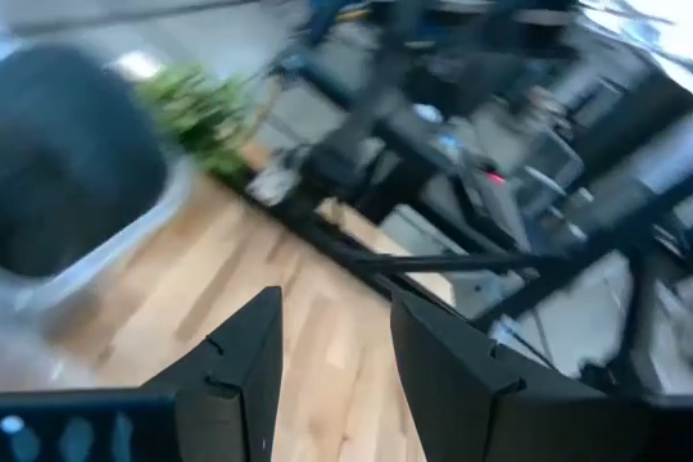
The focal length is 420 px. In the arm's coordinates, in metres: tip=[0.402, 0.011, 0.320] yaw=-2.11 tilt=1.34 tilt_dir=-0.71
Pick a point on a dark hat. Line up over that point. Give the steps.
Dark hat: at (32, 167)
Where the gripper would land: below the picture
Error right in the picture ~ -0.149 m
Error up in the picture ~ 0.229 m
Picture right, in the arm's axes = (cos(yaw), sin(yaw)) = (cos(-2.11), sin(-2.11)) = (-0.513, -0.858)
Picture up, in the arm's axes = (-sin(yaw), cos(yaw)) = (0.858, -0.513)
Move = error right * picture right + error up * picture up = -0.149 * (-0.513, -0.858) + 0.229 * (0.858, -0.513) = (0.273, 0.010) m
New position = tip + move = (0.402, 0.011) + (0.273, 0.010) = (0.675, 0.021) m
Distance to move = sqrt(0.273**2 + 0.010**2) = 0.273 m
Lined up before moving (within 0.02 m)? 0.273 >= 0.02, so no
